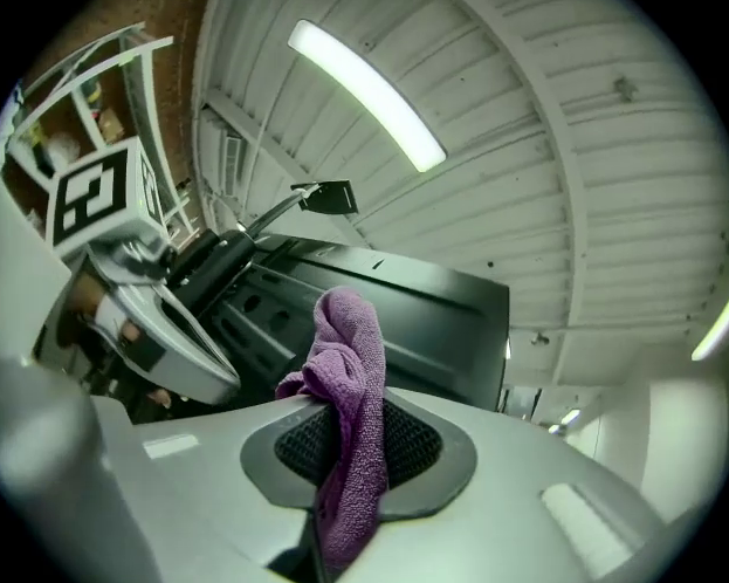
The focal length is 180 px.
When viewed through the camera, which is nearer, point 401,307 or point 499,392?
point 499,392

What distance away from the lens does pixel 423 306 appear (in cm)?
28.7

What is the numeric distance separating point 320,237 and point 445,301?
8.237 ft

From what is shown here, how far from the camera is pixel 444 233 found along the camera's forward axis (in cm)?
156.0

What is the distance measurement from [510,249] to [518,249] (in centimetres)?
7.3

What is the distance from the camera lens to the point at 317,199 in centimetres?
56.5

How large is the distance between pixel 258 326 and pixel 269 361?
0.05m

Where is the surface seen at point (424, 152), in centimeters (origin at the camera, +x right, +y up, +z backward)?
(33.4, 77.6, -82.1)

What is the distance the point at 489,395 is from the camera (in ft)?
0.59

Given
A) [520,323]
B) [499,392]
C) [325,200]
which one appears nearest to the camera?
[499,392]

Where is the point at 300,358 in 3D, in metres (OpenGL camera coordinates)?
(-0.064, -0.067, -0.165)

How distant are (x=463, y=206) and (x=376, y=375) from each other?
5.283 feet

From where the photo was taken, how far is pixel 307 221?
7.810 feet

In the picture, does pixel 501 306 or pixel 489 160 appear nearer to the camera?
pixel 501 306

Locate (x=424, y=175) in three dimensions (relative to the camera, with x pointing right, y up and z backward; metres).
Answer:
(0.477, 0.931, -1.236)

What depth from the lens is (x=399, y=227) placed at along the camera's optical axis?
1772 mm

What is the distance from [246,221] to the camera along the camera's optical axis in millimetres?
2885

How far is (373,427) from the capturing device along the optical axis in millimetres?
77

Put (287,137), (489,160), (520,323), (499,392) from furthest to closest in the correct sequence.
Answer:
1. (520,323)
2. (287,137)
3. (489,160)
4. (499,392)

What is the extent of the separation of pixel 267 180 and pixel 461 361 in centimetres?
287.5

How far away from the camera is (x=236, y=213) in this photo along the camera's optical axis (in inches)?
108.37

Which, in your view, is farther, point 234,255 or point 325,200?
point 325,200

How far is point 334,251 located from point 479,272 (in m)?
1.74
